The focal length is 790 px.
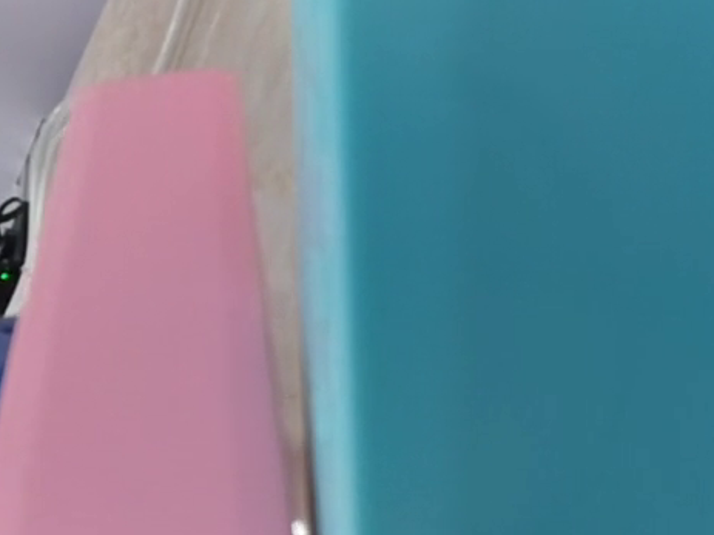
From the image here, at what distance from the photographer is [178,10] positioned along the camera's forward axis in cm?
36.9

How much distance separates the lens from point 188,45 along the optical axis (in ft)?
1.220

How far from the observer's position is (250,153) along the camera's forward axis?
0.275 metres

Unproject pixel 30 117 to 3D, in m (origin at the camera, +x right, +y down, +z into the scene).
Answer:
(-0.309, -0.142, 0.701)

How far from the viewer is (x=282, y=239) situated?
238 millimetres

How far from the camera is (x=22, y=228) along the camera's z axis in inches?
22.95

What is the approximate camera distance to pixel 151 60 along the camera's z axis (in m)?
0.426

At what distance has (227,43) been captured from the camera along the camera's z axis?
12.84 inches

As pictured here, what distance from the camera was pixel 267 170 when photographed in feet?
0.850

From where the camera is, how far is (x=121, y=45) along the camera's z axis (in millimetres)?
508

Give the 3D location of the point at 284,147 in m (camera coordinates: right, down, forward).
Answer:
(-0.024, -0.039, 0.254)
